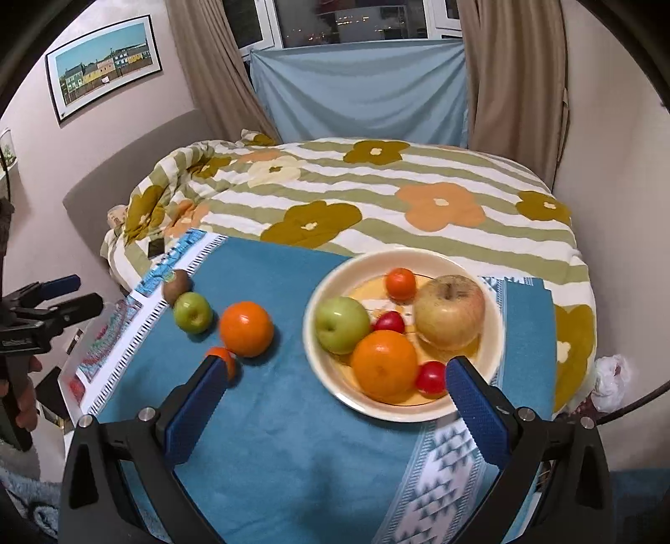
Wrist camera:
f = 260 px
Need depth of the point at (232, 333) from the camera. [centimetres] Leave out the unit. 24.5
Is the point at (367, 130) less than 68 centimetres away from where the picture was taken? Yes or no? No.
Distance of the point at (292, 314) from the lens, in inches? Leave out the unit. 12.1
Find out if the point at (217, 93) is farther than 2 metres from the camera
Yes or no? No.
